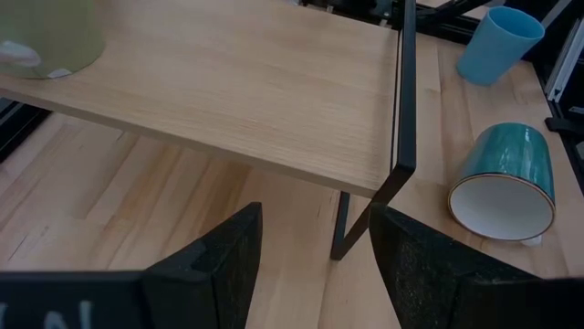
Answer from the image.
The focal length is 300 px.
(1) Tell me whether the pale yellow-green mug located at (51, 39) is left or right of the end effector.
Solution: Left!
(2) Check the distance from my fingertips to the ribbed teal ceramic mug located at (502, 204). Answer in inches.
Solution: About 12.0 in straight-line.
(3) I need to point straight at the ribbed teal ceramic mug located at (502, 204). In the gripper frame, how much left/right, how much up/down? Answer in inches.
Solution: Move 8.5 in right and 3.6 in down.
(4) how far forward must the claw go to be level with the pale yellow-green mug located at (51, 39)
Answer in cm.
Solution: Still 10.9 cm.
